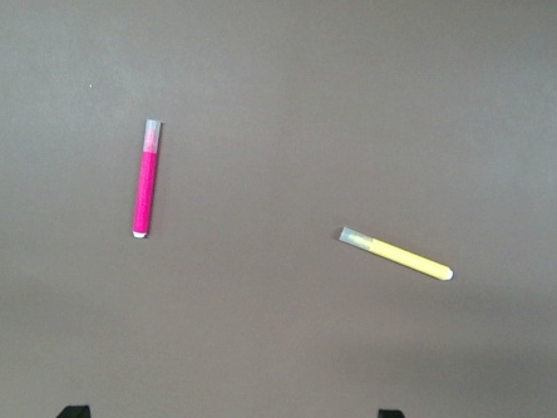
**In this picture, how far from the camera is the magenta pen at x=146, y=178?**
The distance between the lens and the magenta pen at x=146, y=178 is 0.551 meters.

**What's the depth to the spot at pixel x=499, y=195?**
In camera coordinates, the spot at pixel x=499, y=195 has a depth of 0.543 meters.

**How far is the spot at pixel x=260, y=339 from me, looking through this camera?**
The spot at pixel x=260, y=339 is at a depth of 0.567 meters.

